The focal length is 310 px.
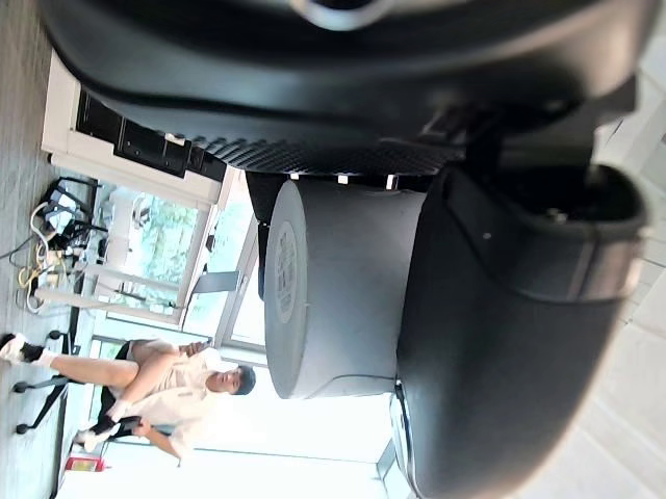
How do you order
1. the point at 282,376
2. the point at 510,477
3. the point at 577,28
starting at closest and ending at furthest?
the point at 577,28, the point at 510,477, the point at 282,376

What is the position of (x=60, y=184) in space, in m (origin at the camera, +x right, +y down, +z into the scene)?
(-1.340, -0.389, 1.440)

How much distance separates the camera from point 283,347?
0.279ft

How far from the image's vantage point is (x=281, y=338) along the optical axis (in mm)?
87

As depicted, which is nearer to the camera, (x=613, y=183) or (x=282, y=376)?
(x=613, y=183)

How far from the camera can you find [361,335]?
0.07m

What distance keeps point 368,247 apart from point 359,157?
0.02 metres

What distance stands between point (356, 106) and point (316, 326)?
45 millimetres

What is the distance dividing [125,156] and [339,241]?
134.3cm

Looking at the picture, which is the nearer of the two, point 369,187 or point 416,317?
point 416,317

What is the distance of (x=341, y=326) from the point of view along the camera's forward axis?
0.07 m

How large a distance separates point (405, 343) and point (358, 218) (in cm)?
3.2

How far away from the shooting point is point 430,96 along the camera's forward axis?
4.4 centimetres

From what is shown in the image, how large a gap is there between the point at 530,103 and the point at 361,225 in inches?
1.60

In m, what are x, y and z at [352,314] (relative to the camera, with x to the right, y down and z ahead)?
(0.001, 0.011, 0.070)

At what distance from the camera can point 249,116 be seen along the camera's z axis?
5.0 centimetres

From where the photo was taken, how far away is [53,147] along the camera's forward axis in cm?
127.5

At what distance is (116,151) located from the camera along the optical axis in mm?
1077

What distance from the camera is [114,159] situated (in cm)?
135.2

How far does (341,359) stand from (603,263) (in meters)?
0.05

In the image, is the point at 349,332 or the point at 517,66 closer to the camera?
the point at 517,66

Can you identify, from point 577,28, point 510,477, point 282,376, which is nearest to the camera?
point 577,28

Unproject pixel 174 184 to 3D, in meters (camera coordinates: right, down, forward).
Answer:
(-0.804, -0.385, 1.443)
